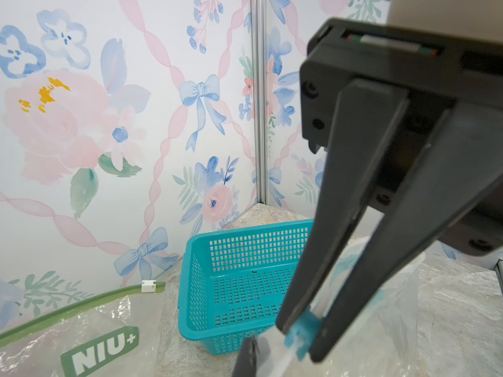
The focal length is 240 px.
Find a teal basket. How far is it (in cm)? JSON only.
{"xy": [240, 264], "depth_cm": 61.1}
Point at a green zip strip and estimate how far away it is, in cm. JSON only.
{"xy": [51, 320], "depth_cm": 20.7}
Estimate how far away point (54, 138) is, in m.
0.390
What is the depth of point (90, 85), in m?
0.416
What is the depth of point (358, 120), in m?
0.077
